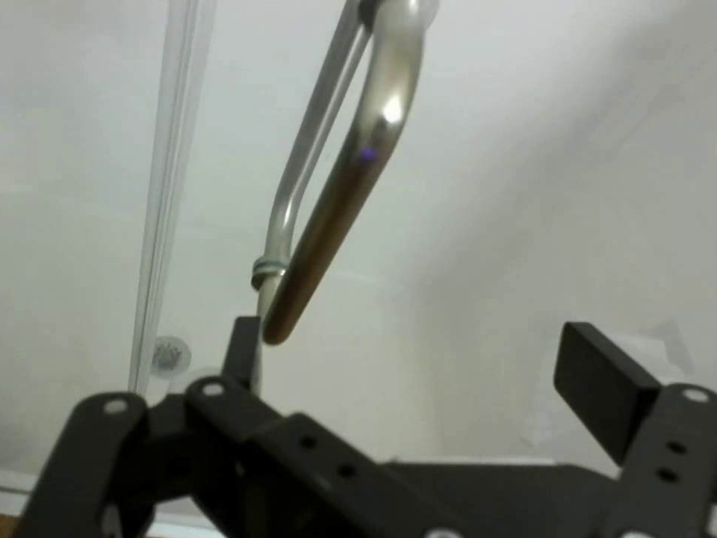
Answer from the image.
est. distance the surface at (119, 401) to the surface at (659, 495) ... 9.2 cm
distance camera to the surface at (188, 356) ... 125.8 cm
the surface at (555, 480) z-depth ... 9.6 cm
camera-to-surface at (114, 465) distance ... 8.9 cm
Euclidean distance the surface at (188, 356) to the surface at (555, 480) ... 125.2 cm
the surface at (380, 451) camera distance ... 129.6 cm
the surface at (119, 401) depth estimate ... 10.4 cm
